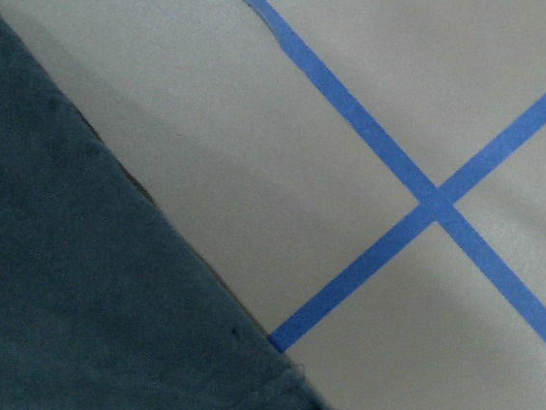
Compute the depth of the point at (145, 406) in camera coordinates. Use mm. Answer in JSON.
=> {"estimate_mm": 184}
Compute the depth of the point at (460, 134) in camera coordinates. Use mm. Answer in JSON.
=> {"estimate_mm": 199}
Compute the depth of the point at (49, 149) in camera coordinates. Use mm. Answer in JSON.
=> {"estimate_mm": 203}
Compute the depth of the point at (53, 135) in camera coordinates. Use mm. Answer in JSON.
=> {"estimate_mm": 205}
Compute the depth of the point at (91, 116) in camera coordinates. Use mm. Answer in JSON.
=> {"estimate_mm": 220}
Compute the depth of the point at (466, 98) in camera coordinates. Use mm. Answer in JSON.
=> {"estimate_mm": 199}
